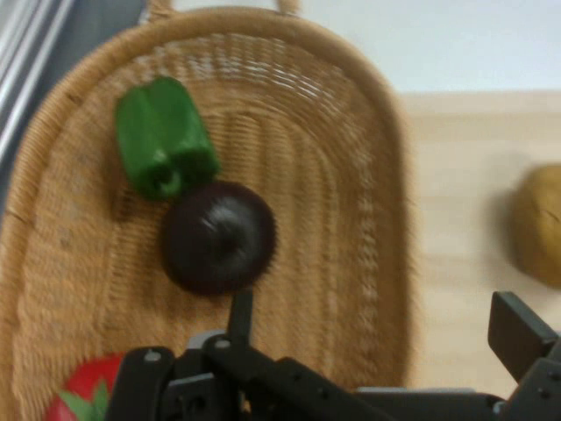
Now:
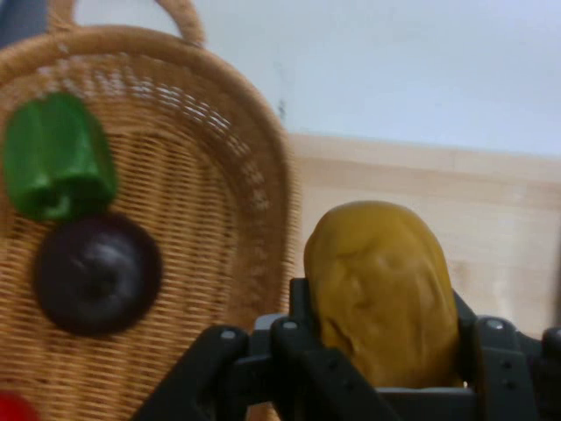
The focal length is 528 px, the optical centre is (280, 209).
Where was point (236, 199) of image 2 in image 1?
[331, 164]
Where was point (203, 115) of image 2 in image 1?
[292, 86]
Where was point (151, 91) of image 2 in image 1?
[239, 71]
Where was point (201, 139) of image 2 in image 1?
[290, 111]
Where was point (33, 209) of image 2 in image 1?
[148, 187]
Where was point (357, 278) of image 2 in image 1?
out of view
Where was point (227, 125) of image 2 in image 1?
[317, 93]
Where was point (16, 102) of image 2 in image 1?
[118, 91]
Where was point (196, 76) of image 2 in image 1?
[286, 47]
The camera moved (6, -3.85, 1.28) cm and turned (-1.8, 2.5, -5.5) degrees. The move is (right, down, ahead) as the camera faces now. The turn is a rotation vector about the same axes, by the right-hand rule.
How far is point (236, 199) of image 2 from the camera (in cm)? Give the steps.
In image 1: (331, 164)
Lens distortion: small
With the camera's turn undone = (331, 164) rotated by (1.8, -2.5, 5.5) degrees = (313, 151)
Parallax in x = 313 - 236 = 77 px
Pixels from centre = 313 - 280 = 33 px
Depth = (focal length * move right - pixels from centre * move ahead) / parallax = (528 * 6 - 33 * 1.28) / 77 = (3168 - 42.24) / 77 = 3125.76 / 77 = 40.6 cm
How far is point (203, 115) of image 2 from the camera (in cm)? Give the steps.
In image 1: (292, 86)
Lens distortion: small
With the camera's turn undone = (292, 86) rotated by (1.8, -2.5, 5.5) degrees = (282, 69)
Parallax in x = 282 - 203 = 79 px
Pixels from centre = 282 - 280 = 2 px
Depth = (focal length * move right - pixels from centre * move ahead) / parallax = (528 * 6 - 2 * 1.28) / 79 = (3168 - 2.56) / 79 = 3165.44 / 79 = 40.1 cm
